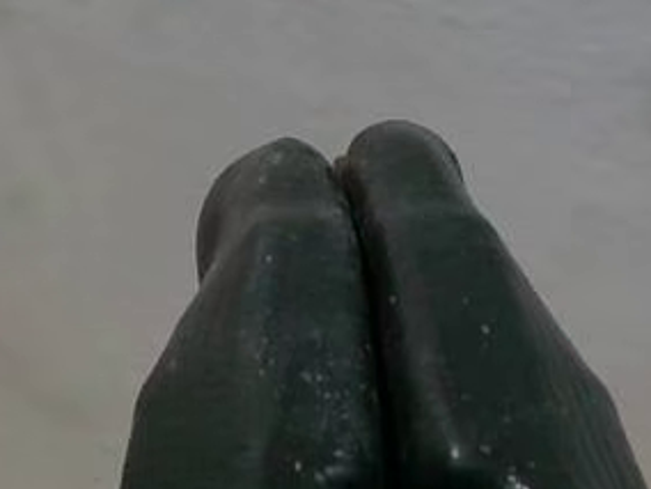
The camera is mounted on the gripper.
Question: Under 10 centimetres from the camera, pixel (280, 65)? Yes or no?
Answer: no

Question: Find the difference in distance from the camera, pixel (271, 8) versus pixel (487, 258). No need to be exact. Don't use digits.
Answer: twenty centimetres

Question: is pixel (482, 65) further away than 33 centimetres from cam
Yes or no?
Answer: no

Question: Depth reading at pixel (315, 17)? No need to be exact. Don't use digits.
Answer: twenty-six centimetres

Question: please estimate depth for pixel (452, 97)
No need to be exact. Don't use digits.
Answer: twenty-five centimetres

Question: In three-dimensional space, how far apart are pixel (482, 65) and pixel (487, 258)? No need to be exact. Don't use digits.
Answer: eighteen centimetres

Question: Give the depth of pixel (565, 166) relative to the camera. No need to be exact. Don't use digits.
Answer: twenty-five centimetres

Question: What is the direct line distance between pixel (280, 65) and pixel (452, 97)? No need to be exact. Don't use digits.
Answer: six centimetres

